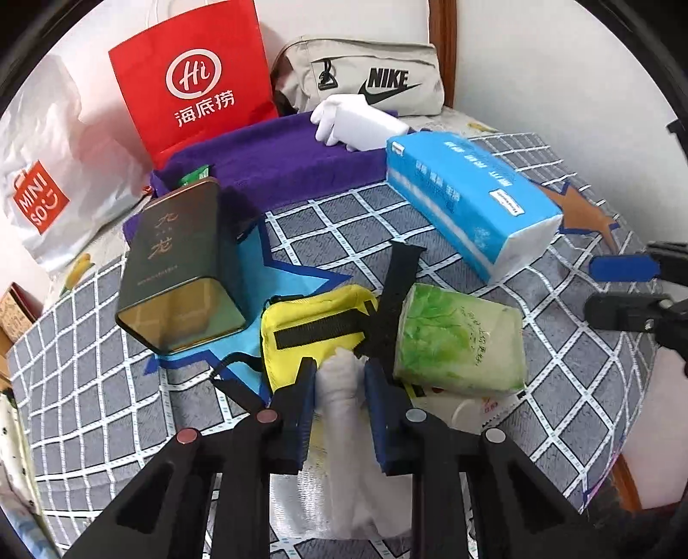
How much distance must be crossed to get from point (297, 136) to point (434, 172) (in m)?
0.264

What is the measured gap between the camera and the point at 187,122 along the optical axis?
29.1cm

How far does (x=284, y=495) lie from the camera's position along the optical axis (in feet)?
0.370

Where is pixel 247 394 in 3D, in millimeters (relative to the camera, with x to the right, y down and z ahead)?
(-46, 48, 122)

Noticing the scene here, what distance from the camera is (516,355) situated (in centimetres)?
11.9

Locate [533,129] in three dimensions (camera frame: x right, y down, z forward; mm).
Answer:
(463, -404, 403)

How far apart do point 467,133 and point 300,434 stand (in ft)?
1.657

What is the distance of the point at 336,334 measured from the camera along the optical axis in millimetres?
151

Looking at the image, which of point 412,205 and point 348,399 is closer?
point 348,399

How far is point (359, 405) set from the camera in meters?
0.109

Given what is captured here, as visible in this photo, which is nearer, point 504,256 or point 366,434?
point 366,434

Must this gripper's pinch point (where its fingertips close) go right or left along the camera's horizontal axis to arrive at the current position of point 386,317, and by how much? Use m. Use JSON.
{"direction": "right", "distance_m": 0.028}

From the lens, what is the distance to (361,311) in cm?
15.8

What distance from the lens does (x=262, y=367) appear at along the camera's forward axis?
0.153 metres

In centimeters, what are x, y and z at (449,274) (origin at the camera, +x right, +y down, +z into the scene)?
(8.5, -1.9, 19.0)

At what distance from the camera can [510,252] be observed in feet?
0.495

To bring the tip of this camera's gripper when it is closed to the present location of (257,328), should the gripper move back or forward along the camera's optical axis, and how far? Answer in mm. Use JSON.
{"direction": "forward", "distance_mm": 43}

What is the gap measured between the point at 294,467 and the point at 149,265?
5.62 inches

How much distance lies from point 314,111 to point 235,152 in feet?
0.445

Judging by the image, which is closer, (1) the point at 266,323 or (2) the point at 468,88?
(1) the point at 266,323

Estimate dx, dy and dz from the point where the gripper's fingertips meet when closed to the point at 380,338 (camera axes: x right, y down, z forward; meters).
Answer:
(0.023, -0.012, 0.018)

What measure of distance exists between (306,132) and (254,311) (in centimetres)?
32.0

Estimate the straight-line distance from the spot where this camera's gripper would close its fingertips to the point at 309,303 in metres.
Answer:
0.041

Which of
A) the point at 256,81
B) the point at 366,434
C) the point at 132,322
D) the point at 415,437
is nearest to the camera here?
the point at 415,437

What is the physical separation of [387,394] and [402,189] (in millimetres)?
211

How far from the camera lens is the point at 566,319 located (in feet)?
0.508

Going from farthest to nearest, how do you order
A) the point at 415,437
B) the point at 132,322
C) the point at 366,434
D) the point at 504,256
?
the point at 504,256 → the point at 132,322 → the point at 366,434 → the point at 415,437
